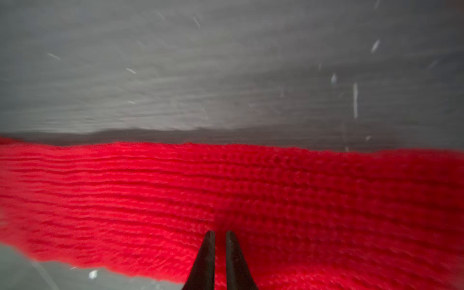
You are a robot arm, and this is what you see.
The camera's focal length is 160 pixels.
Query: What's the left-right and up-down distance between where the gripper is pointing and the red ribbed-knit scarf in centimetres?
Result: right by 5.6cm, up by 1.9cm
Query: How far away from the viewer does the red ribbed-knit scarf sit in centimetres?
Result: 8.2cm
